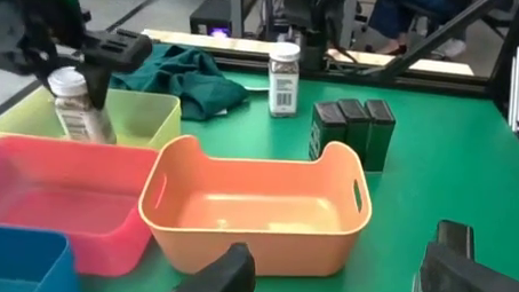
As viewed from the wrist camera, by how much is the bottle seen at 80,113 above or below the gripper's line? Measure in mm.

up by 1

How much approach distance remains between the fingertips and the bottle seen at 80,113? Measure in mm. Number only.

350

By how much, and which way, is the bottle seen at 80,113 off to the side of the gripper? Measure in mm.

left by 277

